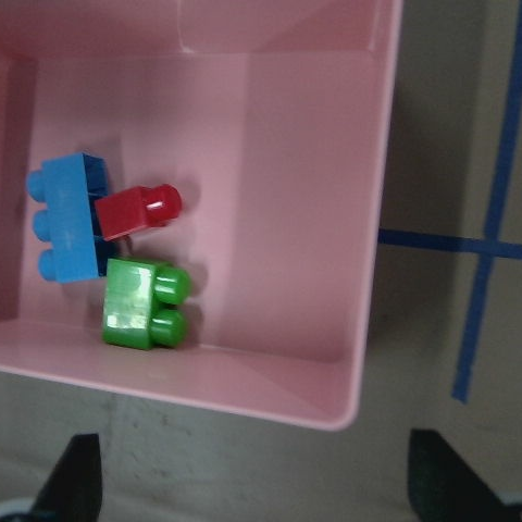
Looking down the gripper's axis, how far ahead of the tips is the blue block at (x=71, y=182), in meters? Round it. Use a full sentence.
The remaining forward travel before the fingers are even with the blue block at (x=71, y=182) is 0.23 meters.
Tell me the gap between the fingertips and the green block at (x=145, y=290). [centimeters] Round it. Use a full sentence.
Distance from the claw tips to the green block at (x=145, y=290) is estimated at 22 centimeters.
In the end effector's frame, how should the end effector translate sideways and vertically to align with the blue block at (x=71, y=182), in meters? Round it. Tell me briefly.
Move the gripper 0.12 meters left and 0.09 meters up.
